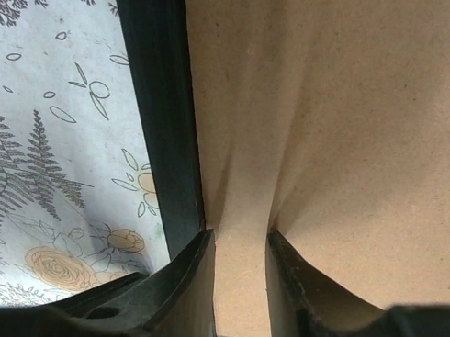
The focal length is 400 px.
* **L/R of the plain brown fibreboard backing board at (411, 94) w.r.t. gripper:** right
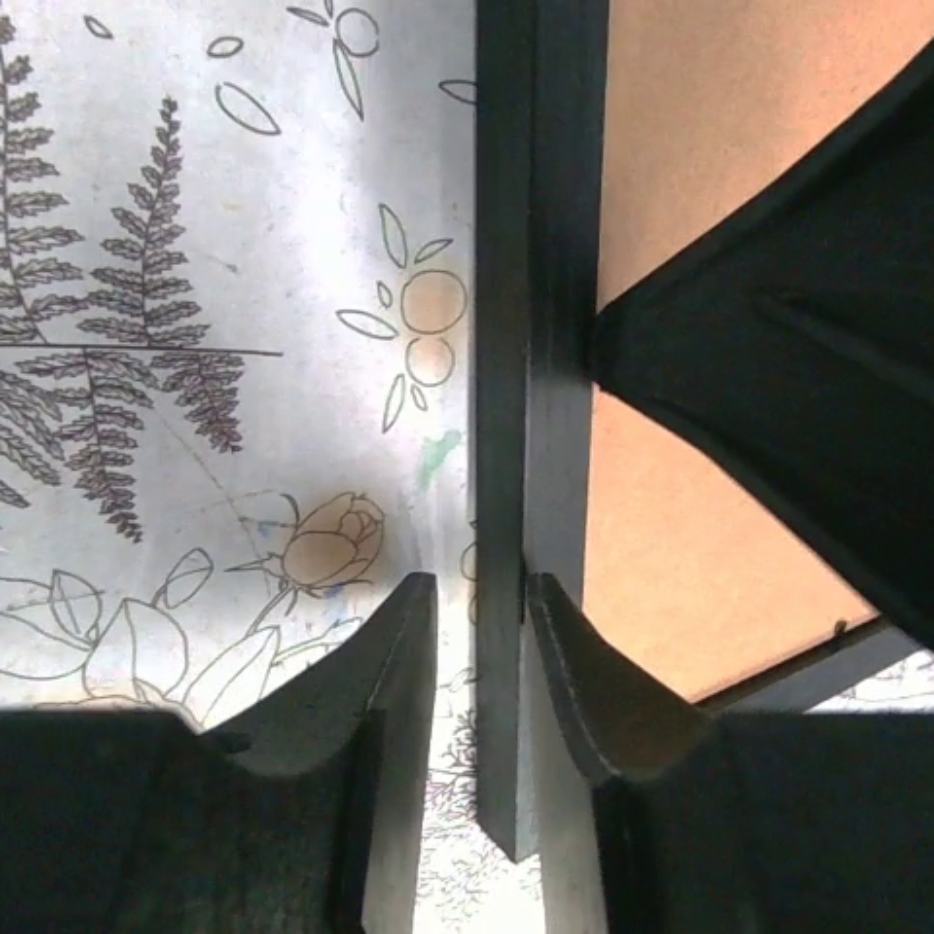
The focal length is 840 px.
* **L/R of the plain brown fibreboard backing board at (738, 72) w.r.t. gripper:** right
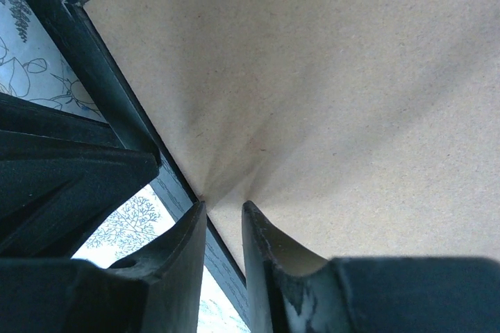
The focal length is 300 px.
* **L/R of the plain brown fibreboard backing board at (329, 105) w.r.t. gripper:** right
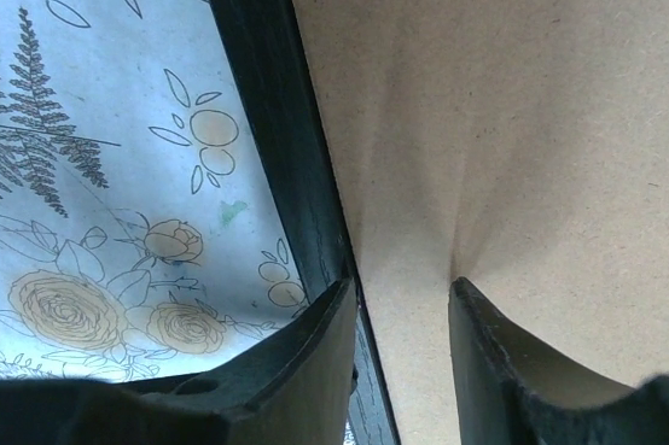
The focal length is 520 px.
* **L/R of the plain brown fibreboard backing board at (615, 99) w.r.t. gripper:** right
